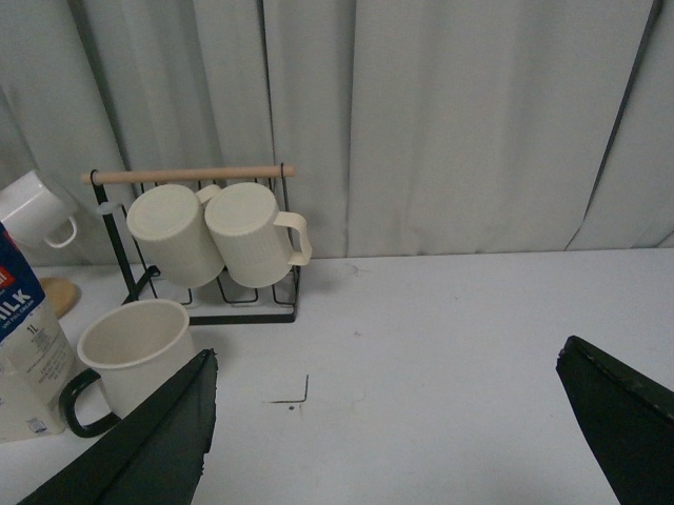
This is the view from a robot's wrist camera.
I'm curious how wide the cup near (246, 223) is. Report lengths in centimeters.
Approximately 8.8 cm.

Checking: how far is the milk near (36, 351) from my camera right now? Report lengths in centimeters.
Depth: 36.2 cm.

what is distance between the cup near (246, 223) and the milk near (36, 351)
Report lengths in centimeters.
Roughly 21.6 cm in a straight line.

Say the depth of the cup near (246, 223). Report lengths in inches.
Looks like 16.6 in.

